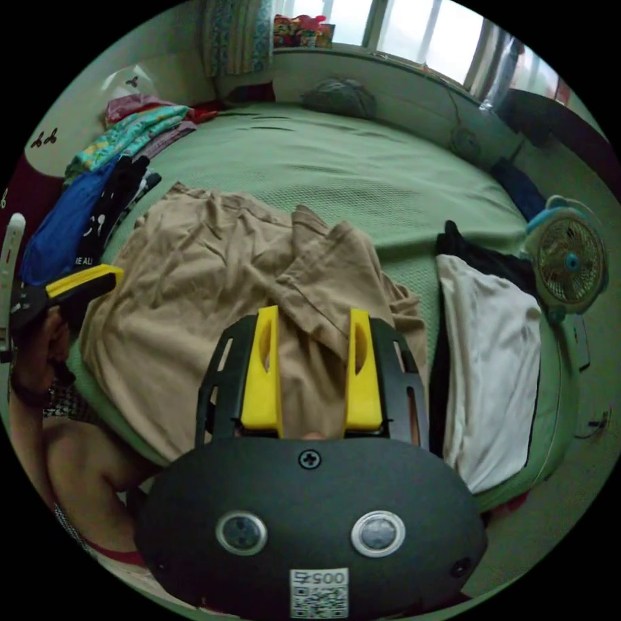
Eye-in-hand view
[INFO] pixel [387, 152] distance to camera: 0.479 m
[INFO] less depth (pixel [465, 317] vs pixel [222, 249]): pixel [465, 317]
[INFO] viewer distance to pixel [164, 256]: 0.232 m
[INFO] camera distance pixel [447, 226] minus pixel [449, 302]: 0.052 m
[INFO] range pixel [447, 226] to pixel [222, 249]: 0.354 m
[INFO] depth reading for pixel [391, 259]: 0.249 m
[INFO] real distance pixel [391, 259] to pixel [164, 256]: 0.337 m
